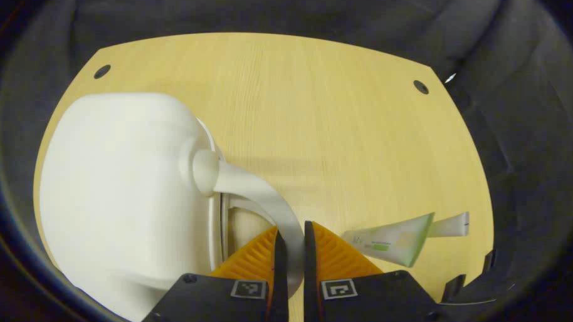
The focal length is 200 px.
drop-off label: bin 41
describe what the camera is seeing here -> A gripper with orange fingers is at the handle of a big white rounded object on a light wood tabletop, with a couple of squeeze tubes lying to the right.
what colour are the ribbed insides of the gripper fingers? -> orange
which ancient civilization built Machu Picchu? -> the Inca
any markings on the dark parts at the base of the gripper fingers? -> Yes, each side has a square black-and-white marker on it.
distance camera the wooden table @ <321, 98>
Use centimeters. -> 40.8
What's the camera's distance to the surface at <167, 42> in centimeters? -> 42.7
How far is the white tube @ <449, 223> from where the picture was taken in centimeters? -> 20.6
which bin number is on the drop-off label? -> bin 41
